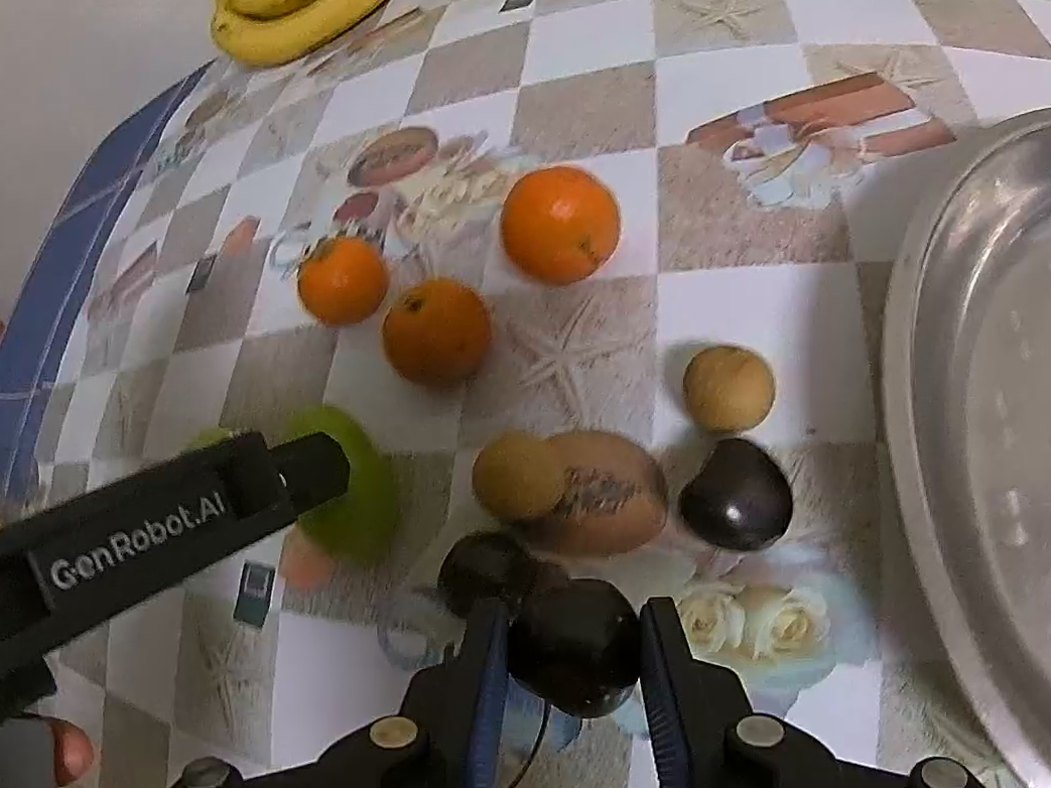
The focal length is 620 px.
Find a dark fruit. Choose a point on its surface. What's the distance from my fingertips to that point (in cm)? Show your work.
Where the fingertips would meet: pixel (572, 628), depth ≈ 12.9 cm
Dark fruit: pixel (734, 504), depth ≈ 14.7 cm
Forward = object depth - fingertip depth = 14.7 - 12.9 = 1.8 cm
Right of the fingertips ≈ 4.0 cm
Down from the fingertips ≈ -2.5 cm
Distance = sqrt(forward^2 + right^2 + down^2) = sqrt(1.8^2 + 4.0^2 + (-2.5)^2) = 5.0 cm
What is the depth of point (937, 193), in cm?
14.1
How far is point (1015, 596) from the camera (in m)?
0.130
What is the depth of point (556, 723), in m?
0.163
